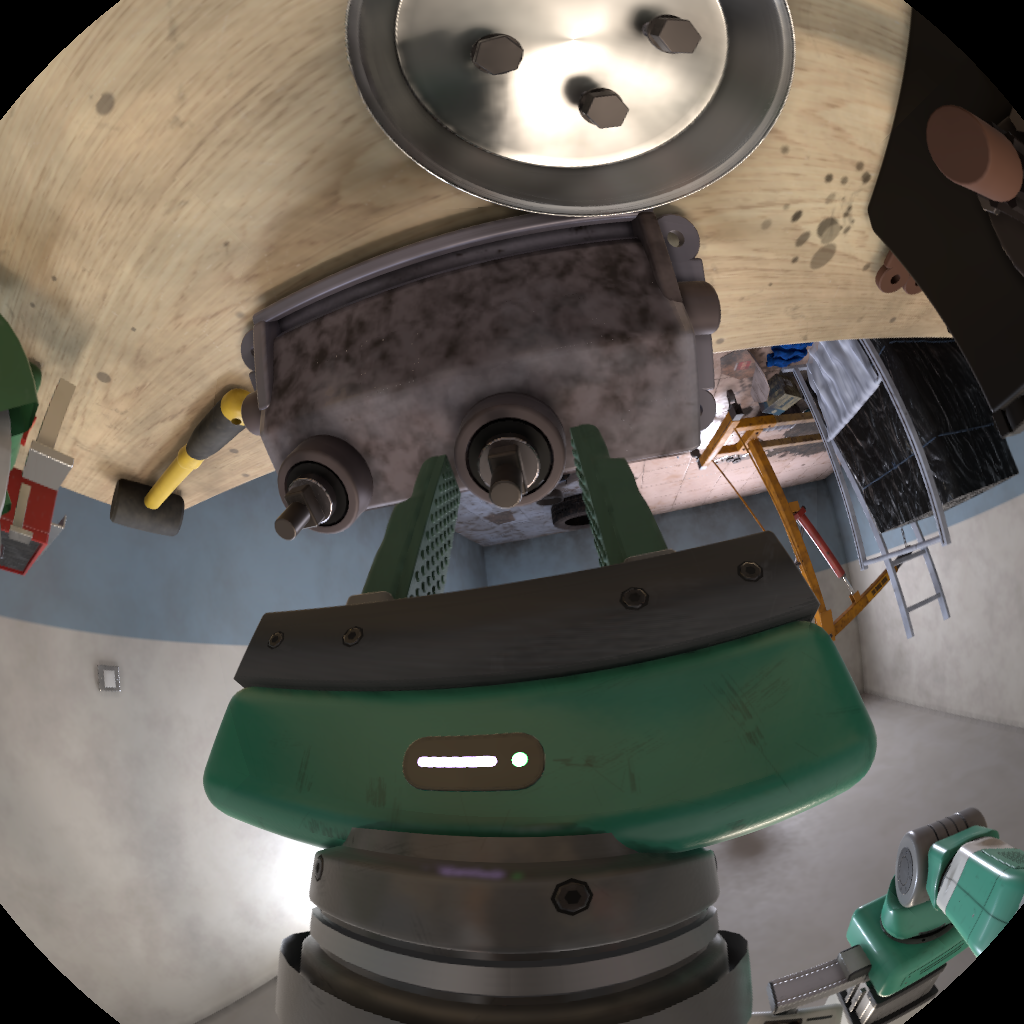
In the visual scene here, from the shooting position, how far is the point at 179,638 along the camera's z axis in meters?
1.023

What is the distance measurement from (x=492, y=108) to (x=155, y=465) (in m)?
0.462

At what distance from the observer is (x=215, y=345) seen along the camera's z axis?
193mm

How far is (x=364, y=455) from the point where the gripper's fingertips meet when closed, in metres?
0.077

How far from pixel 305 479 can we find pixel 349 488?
0.071 feet

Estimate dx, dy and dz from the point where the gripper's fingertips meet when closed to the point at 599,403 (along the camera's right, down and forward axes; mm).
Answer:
(38, -27, 10)

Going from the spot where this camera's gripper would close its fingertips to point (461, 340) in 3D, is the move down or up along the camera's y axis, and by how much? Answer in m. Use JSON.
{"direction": "up", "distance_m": 0.056}

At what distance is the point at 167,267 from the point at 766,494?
5.051 metres

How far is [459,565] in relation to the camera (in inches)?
154.79

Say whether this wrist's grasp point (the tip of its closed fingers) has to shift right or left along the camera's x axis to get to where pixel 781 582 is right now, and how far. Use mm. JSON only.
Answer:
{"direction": "right", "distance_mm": 44}

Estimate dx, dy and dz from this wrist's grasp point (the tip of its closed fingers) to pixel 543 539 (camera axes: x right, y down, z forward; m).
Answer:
(0.376, 0.348, 4.470)

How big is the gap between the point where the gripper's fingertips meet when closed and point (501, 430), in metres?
0.014

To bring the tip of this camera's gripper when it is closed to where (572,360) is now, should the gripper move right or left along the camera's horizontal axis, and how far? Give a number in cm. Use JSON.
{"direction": "right", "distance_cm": 2.5}

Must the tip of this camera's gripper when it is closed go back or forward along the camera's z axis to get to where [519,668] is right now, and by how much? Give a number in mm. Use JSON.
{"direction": "back", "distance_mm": 98}

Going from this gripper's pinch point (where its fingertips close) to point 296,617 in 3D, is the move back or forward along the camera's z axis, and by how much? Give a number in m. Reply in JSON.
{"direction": "back", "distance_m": 0.079}

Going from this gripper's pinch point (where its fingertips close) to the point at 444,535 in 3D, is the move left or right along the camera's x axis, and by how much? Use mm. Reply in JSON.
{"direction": "left", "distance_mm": 23}

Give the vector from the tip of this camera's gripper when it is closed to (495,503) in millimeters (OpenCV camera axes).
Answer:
(-6, 17, -17)

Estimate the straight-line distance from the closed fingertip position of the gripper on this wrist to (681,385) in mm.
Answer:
83

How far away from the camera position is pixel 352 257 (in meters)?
0.165

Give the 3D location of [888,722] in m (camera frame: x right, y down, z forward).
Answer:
(3.523, 1.970, 2.003)
